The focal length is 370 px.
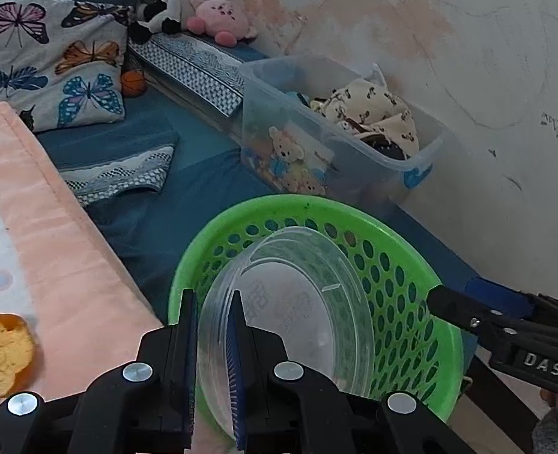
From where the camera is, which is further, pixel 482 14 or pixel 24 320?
pixel 482 14

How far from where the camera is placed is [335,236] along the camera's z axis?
15.92 inches

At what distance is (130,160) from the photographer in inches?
32.48

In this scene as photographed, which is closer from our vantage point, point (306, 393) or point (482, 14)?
point (306, 393)

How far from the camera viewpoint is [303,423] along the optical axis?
0.065 meters

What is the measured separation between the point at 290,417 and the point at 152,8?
1.308 metres

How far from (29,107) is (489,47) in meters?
1.169

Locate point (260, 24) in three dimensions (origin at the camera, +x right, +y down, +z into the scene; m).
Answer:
(-0.036, -0.629, 1.035)

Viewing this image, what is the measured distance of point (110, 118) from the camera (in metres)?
0.928

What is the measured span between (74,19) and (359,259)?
107.6 centimetres

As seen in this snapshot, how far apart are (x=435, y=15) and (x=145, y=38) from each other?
0.900 meters

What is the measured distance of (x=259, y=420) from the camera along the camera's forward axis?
6.9 cm

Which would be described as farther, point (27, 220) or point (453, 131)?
point (453, 131)

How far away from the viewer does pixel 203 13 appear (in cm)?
98.5

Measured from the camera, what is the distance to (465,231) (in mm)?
861

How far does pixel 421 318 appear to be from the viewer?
361 mm

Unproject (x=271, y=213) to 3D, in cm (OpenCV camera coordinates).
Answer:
(-0.7, -1.3, 36.8)

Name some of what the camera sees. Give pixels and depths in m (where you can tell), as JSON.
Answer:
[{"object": "green perforated basket", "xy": [418, 281], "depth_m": 0.368}, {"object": "pink blanket-covered table", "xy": [63, 190], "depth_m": 0.322}, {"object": "clear plastic bowl", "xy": [298, 317]}]
